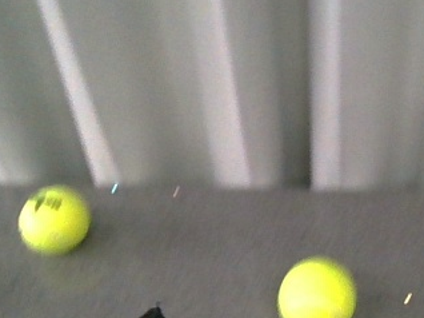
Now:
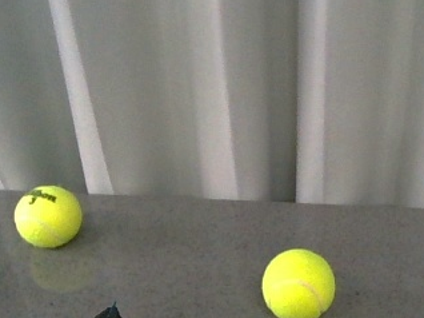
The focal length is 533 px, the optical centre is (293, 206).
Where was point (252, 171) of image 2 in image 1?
[264, 158]
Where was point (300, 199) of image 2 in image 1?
[315, 184]
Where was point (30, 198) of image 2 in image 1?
[34, 204]
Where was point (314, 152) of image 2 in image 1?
[329, 139]
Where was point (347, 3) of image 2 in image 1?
out of view
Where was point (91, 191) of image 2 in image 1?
[98, 181]
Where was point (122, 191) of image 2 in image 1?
[129, 182]
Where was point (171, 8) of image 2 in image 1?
out of view
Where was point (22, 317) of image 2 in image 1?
out of view
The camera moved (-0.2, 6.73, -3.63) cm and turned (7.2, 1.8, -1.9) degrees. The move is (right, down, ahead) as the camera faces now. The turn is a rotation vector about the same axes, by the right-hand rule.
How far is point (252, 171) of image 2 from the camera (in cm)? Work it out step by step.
In image 1: (264, 158)
Lens distortion: small
Without the rotation = (264, 158) rotated by (-7.2, -1.8, 1.9) degrees = (248, 224)
Parallax in y = 224 − 171 = 53 px
Pixels from centre = 224 − 206 = 18 px
Depth = (focal length × move down − pixels from centre × move ahead) ÷ parallax = (533 × 6.73 − 18 × (-3.63)) ÷ 53 = (3587.09 − (-65.34)) ÷ 53 = 3652.43 ÷ 53 = 68.9 cm
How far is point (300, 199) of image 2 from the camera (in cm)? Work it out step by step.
In image 1: (315, 184)
Lens distortion: small
Without the rotation = (315, 184) rotated by (-7.2, -1.8, 1.9) degrees = (298, 252)
Parallax in y = 252 − 199 = 53 px
Pixels from centre = 252 − 206 = 46 px
Depth = (focal length × move down − pixels from centre × move ahead) ÷ parallax = (533 × 6.73 − 46 × (-3.63)) ÷ 53 = (3587.09 − (-166.98)) ÷ 53 = 3754.07 ÷ 53 = 70.8 cm
